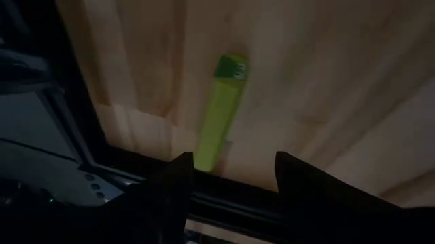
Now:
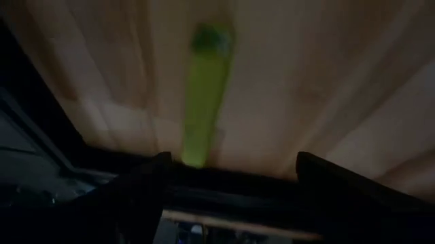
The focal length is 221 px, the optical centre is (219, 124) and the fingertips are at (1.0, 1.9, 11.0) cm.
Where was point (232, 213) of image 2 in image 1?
[232, 221]
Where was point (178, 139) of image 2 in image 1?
[191, 146]
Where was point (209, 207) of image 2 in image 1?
[210, 213]
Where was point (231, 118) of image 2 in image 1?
[239, 131]
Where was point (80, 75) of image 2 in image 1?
[116, 86]
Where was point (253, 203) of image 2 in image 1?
[252, 213]
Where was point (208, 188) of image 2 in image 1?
[212, 194]
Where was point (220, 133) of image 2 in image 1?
[228, 143]
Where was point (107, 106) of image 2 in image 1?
[133, 113]
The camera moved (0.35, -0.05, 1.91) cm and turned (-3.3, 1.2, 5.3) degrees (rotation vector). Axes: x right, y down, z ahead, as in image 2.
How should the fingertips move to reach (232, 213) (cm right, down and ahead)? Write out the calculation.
Match in image 1: (232, 221)
Lens distortion: small
Corrected for the turn = (232, 221) rotated by (3.3, -1.2, -5.3) degrees = (235, 205)
Shift in y = 205 - 213 = -8 px, too small to triangulate
Estimated depth ≈ 20.0 cm
Right of the camera = (x - centre x) * depth / focal length = (232 - 219) * 20.0 / 221 = 1.2 cm
Down from the camera = (y - centre y) * depth / focal length = (213 - 124) * 20.0 / 221 = 8.1 cm
Offset = (right, down, depth) - fingertips = (1.2, 8.1, 20.0) - (1.0, 1.9, 11.0) = (0.2, 6.2, 9.0) cm
Is that point where the fingertips would close? no
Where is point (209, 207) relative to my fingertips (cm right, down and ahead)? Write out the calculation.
Match in image 1: (210, 213)
Lens distortion: small
Corrected for the turn = (210, 213) rotated by (3.3, -1.2, -5.3) degrees = (213, 199)
Shift in y = 199 - 207 = -8 px, too small to triangulate
Estimated depth ≈ 19.7 cm
Right of the camera = (x - centre x) * depth / focal length = (209 - 219) * 19.7 / 221 = -0.9 cm
Down from the camera = (y - centre y) * depth / focal length = (207 - 124) * 19.7 / 221 = 7.4 cm
Offset = (right, down, depth) - fingertips = (-0.9, 7.4, 19.7) - (1.0, 1.9, 11.0) = (-1.9, 5.5, 8.7) cm
Is that point where the fingertips would close? no
